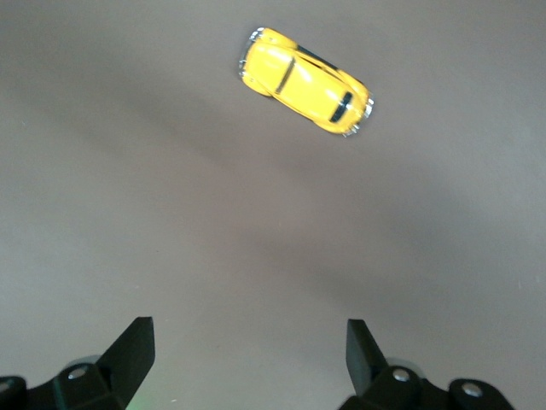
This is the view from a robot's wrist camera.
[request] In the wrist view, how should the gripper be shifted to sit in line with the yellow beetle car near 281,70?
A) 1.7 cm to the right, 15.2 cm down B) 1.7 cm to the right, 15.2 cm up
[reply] B
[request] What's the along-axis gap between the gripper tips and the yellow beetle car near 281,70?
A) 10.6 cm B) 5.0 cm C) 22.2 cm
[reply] A
